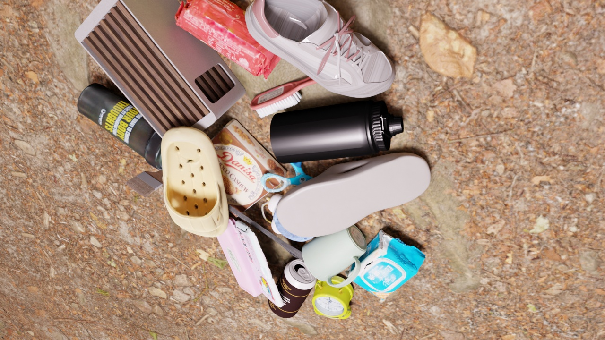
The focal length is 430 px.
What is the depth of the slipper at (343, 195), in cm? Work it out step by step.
Opposite edges: (280, 223), (426, 160)
True size across the view ~ 27.6 cm
Apparent size = sqrt((426 - 280)**2 + (223 - 160)**2) = 159 px
Distance = focal length * true size / apparent size = 430 * 27.6 / 159 = 74.6 cm
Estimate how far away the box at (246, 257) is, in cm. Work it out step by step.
Opposite edges: (239, 221), (276, 306)
True size across the view ~ 19.3 cm
Apparent size = sqrt((276 - 239)**2 + (306 - 221)**2) = 93 px
Distance = focal length * true size / apparent size = 430 * 19.3 / 93 = 89.2 cm
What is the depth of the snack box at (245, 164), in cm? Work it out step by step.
Opposite edges: (212, 138), (267, 194)
True size across the view ~ 14.9 cm
Apparent size = sqrt((267 - 212)**2 + (194 - 138)**2) = 78 px
Distance = focal length * true size / apparent size = 430 * 14.9 / 78 = 82.1 cm
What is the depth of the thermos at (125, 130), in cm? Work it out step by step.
Opposite edges: (77, 100), (161, 163)
True size across the view ~ 19.4 cm
Apparent size = sqrt((161 - 77)**2 + (163 - 100)**2) = 105 px
Distance = focal length * true size / apparent size = 430 * 19.4 / 105 = 79.4 cm
